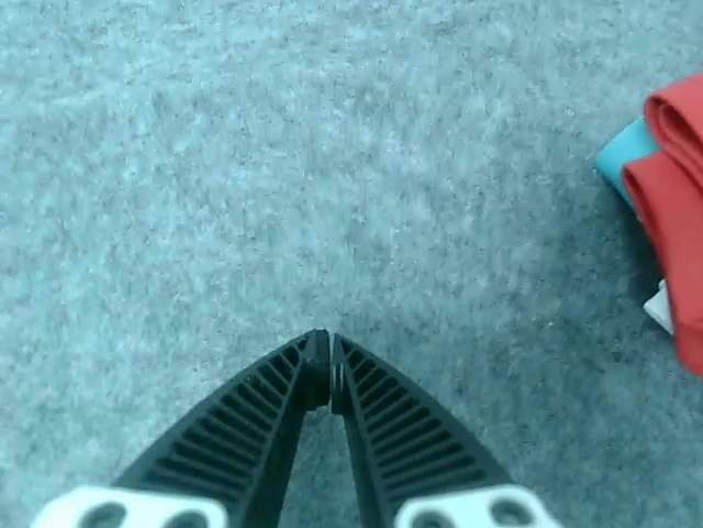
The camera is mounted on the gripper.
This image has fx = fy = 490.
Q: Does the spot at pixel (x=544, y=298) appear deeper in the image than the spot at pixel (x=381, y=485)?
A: Yes.
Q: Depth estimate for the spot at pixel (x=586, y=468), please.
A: 14.7 centimeters.
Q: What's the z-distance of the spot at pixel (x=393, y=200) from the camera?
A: 17.7 centimeters.
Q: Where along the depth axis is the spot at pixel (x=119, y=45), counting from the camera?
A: 20.0 centimeters.
